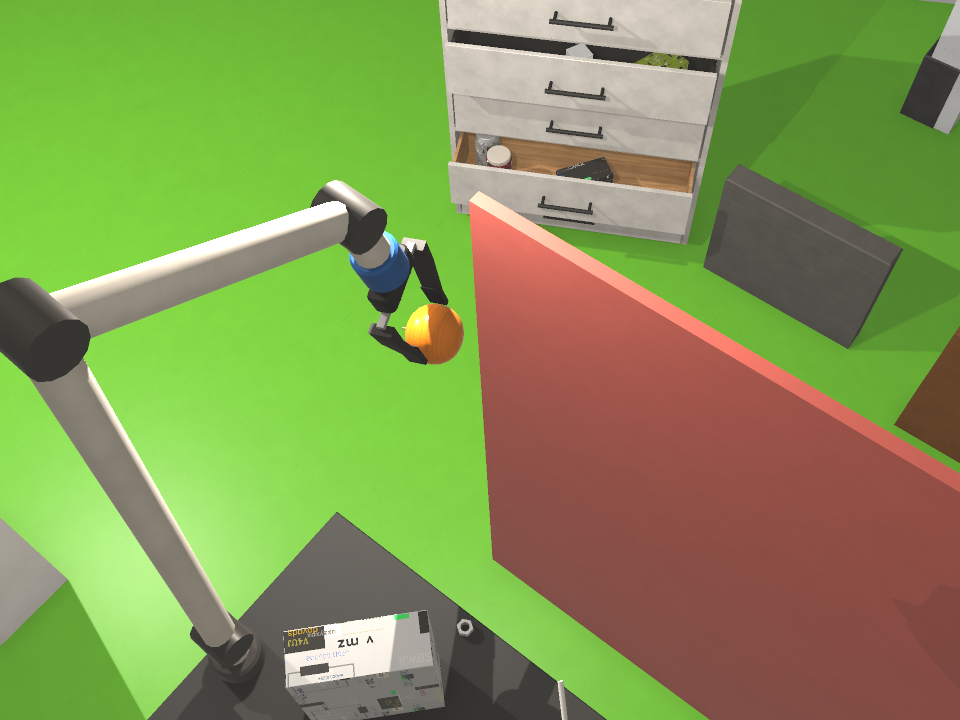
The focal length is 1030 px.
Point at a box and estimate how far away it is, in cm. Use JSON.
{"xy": [364, 667], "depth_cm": 114.6}
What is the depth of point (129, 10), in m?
3.439
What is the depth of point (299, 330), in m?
2.752
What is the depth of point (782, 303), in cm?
270.0
